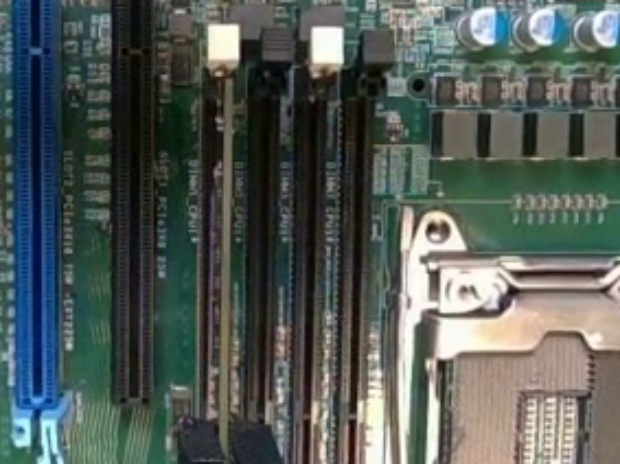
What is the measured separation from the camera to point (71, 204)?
0.603ft

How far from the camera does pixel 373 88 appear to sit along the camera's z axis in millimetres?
184

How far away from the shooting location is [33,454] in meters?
0.189

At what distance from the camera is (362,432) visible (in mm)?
201

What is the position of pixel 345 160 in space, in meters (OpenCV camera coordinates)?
(0.007, -0.016, 0.193)

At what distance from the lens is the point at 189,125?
18.7 cm

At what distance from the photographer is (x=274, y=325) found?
195mm

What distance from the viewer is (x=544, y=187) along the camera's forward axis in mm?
205

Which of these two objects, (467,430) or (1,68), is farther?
(467,430)

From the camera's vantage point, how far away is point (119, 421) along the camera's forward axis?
0.192 meters

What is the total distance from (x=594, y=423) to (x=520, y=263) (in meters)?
0.041

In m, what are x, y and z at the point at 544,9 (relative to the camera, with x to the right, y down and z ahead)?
(0.049, -0.048, 0.193)

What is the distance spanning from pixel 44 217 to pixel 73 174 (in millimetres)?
12

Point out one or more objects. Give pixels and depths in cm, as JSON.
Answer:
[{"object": "open CPU socket", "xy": [555, 414], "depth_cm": 21.0}]

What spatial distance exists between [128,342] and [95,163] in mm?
40
